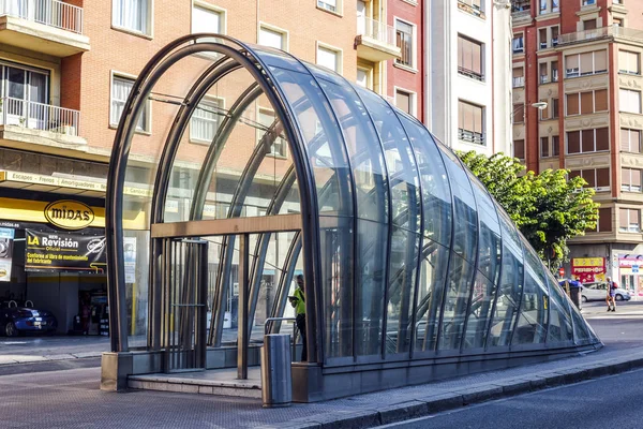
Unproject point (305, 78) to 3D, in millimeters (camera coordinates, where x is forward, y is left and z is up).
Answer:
(11844, 208, 1817)

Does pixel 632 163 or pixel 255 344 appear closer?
pixel 255 344

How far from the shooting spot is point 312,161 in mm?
10961

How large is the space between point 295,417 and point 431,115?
102 feet

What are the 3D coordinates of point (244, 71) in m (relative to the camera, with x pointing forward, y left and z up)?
(13.27, 1.15, 2.15)

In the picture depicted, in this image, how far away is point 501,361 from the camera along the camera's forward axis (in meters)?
14.8

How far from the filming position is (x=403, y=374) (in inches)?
485

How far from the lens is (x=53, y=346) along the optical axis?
2397 cm

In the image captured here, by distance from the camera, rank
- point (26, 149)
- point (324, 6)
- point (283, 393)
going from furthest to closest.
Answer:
point (324, 6) > point (26, 149) > point (283, 393)

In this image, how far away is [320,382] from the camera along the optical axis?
10.8 m

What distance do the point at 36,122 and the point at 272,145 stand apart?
44.7 feet

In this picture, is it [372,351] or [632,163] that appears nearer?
[372,351]

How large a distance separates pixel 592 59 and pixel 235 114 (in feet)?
186

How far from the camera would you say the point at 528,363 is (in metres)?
15.6

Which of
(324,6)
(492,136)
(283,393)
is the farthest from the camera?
(492,136)

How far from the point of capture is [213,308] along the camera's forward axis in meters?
14.6

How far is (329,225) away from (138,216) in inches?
144

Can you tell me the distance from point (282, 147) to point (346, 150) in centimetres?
193

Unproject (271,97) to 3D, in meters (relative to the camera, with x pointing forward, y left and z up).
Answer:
(11.09, 0.63, 1.47)

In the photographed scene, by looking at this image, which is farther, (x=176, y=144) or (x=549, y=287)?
(x=549, y=287)

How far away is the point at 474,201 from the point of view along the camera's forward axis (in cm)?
1438

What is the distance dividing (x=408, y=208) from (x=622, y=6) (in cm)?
6073

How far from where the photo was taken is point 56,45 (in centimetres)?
2488
